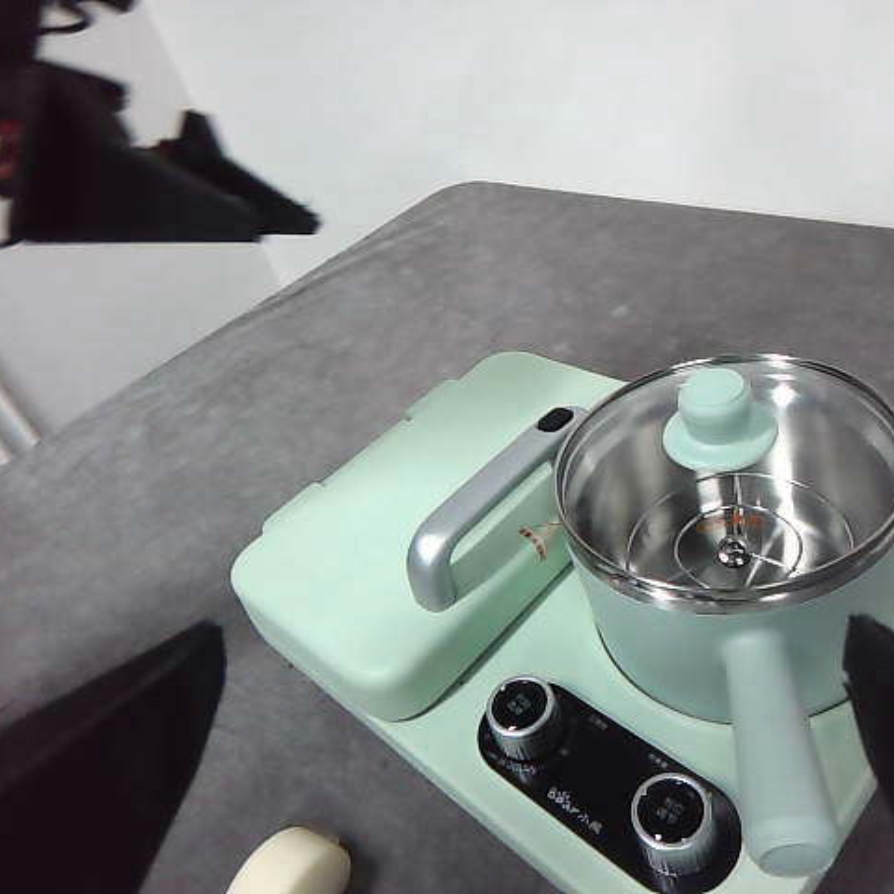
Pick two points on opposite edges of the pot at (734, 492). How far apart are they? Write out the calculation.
Real size ≈ 17.3 cm
Opposite edges: (635, 683), (866, 386)
Size in the image = √((866 - 635)² + (683 - 386)²) = 376 px
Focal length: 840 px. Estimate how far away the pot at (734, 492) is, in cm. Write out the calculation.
Distance from the camera = focal length · real size / size in the image = 840 · 17.3 / 376 = 38.6 cm
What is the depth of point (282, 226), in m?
0.359
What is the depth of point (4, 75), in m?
0.301
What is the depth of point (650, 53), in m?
0.824
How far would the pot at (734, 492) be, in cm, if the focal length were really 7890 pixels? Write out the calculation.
Distance from the camera = focal length · real size / size in the image = 7890 · 17.3 / 376 = 363.0 cm
